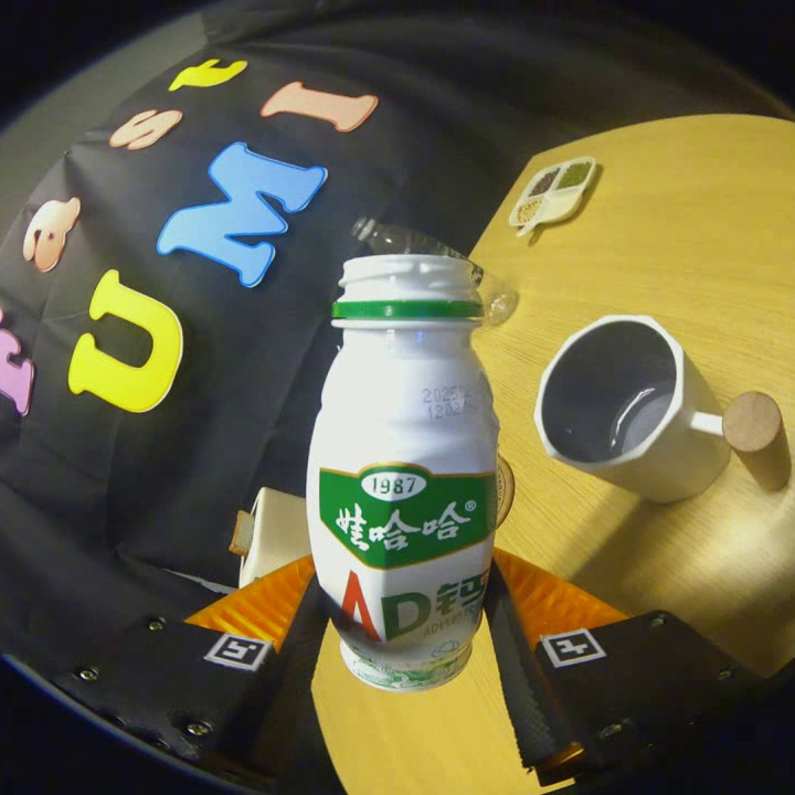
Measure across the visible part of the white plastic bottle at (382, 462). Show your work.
Physical span ≈ 4.9 cm
Endpoints: (308, 462), (497, 462)
Span in pixels = 497 - 308 = 189 px
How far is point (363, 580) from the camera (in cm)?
8.5
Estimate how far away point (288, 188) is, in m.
0.579
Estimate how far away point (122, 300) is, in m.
0.527
